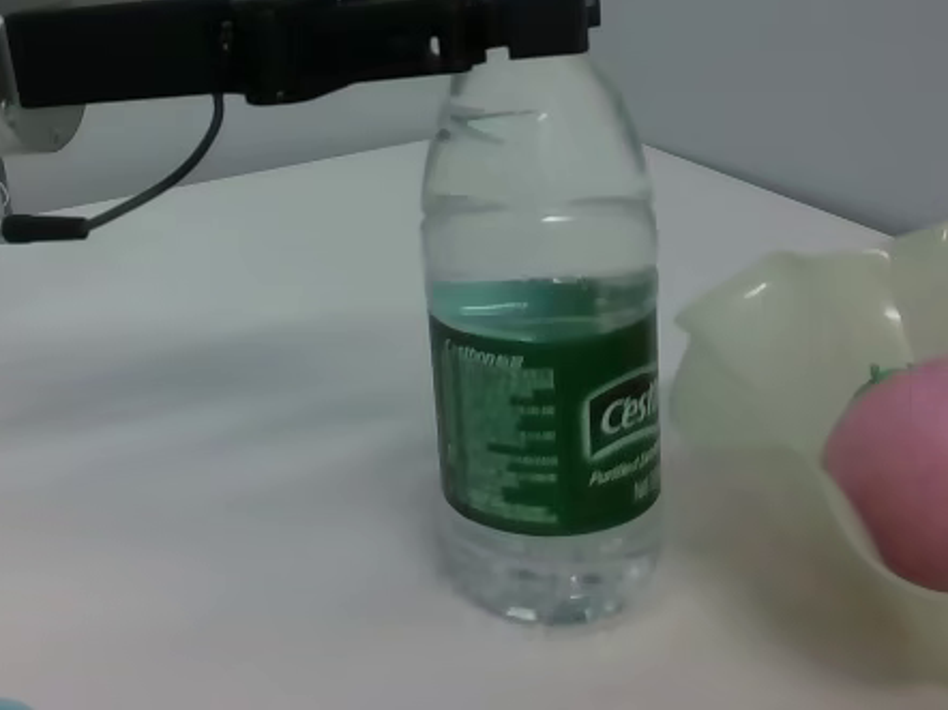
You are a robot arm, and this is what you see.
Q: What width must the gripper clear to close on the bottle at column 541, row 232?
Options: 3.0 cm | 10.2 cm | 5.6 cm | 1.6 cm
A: 5.6 cm
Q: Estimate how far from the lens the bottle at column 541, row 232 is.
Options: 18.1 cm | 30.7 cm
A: 30.7 cm
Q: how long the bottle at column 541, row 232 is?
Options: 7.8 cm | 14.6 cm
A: 14.6 cm
